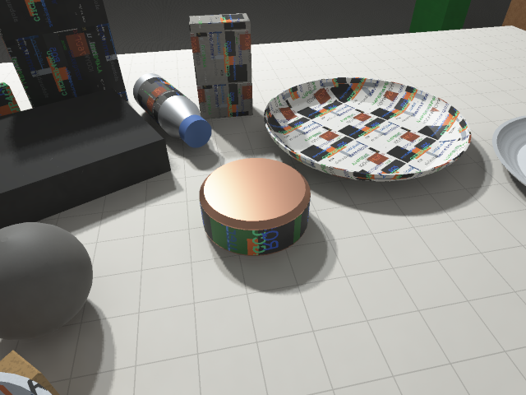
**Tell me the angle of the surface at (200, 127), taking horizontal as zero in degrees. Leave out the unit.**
90

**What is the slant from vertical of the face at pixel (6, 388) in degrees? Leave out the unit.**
0

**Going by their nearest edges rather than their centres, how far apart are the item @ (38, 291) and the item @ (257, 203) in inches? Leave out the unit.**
3.1

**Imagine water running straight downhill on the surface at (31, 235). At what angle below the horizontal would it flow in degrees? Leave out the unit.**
23

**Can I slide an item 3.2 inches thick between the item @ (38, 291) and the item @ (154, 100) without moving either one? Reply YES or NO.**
YES

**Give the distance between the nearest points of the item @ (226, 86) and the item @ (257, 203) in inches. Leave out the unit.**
5.4

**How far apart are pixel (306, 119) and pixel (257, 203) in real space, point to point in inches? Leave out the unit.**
7.6

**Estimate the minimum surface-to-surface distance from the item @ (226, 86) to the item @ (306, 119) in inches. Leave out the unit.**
1.0

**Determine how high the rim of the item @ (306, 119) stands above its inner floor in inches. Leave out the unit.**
0.9

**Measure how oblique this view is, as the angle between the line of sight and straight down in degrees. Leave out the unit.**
50

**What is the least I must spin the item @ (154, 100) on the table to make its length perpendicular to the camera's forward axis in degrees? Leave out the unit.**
55

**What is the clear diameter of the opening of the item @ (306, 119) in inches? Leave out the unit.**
8.0

